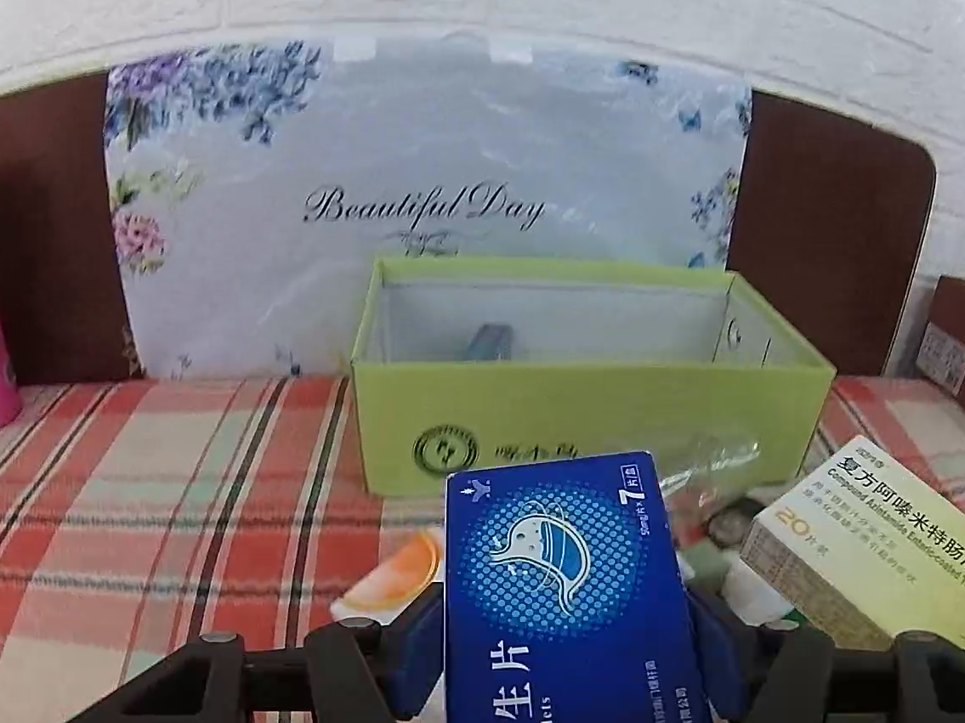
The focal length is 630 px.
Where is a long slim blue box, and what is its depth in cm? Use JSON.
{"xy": [569, 640], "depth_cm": 12.9}
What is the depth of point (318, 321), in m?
0.450
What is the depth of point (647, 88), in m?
0.402
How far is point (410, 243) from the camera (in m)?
0.432
